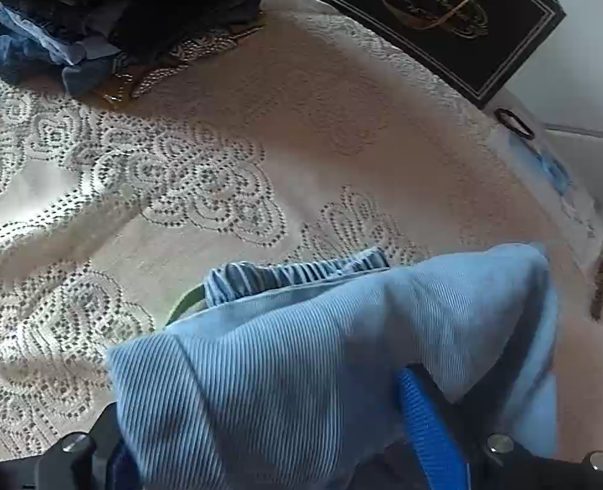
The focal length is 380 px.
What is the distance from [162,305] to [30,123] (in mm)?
179

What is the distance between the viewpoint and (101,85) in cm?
24.2

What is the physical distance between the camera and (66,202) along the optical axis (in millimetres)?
208

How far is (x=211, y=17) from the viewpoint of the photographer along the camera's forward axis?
0.917 feet

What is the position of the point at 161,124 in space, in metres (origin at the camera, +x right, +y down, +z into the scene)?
(-0.102, -0.089, 0.258)

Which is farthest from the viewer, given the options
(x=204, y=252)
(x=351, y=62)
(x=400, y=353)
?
(x=351, y=62)

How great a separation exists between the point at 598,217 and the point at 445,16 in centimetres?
34.8

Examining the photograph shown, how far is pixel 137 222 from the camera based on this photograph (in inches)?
8.67

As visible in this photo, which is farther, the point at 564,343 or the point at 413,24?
the point at 413,24

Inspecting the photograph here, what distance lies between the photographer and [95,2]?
0.18m

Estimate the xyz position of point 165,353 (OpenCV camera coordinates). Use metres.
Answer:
(-0.035, 0.028, 0.092)

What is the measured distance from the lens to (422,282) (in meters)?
0.14

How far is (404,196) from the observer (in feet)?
0.99

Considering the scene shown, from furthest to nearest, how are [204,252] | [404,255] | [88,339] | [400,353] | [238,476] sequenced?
[404,255], [204,252], [88,339], [400,353], [238,476]

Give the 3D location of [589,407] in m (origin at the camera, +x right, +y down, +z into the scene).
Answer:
(0.298, 0.158, 0.281)

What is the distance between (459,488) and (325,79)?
1.128 ft

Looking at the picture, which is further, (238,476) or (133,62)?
(133,62)

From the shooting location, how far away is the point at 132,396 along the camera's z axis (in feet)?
0.27

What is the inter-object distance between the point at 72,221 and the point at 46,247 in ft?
0.08

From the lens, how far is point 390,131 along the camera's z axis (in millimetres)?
334

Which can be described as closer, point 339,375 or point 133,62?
point 339,375

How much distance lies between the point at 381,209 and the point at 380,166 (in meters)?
0.04

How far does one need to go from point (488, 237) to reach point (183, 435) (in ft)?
1.02
